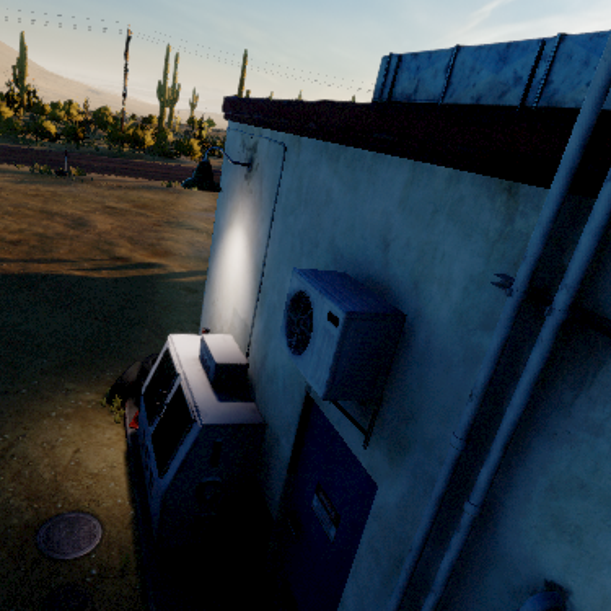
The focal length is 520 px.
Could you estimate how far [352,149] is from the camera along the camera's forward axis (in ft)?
12.3

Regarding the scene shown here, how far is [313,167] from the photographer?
14.1 feet

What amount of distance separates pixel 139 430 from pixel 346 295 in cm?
442

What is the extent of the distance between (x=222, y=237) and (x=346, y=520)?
13.4ft

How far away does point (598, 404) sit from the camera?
200 centimetres

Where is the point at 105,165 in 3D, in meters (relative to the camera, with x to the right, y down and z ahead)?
(-12.04, -8.35, 30.40)

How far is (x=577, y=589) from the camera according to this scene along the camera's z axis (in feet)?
6.53

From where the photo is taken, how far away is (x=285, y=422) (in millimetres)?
4456

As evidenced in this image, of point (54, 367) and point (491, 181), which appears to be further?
point (54, 367)

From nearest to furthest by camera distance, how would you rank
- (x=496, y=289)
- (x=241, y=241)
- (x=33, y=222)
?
(x=496, y=289)
(x=241, y=241)
(x=33, y=222)

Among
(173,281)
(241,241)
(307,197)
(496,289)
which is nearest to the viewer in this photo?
(496,289)

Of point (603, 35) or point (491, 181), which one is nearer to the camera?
point (491, 181)

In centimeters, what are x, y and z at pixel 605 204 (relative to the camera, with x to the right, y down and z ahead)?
(96, -32, 191)

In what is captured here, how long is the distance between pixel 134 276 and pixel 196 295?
1.99 m

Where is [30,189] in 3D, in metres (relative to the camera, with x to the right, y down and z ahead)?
(-11.71, -4.92, 21.06)

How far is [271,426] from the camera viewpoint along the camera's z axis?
475cm

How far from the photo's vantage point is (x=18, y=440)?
242 inches

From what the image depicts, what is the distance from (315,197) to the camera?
13.9 feet

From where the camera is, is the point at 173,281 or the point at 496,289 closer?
the point at 496,289

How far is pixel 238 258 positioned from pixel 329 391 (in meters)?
3.30

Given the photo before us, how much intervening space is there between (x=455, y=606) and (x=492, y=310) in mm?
1410

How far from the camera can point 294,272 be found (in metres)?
3.44

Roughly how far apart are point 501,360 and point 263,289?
10.1 feet
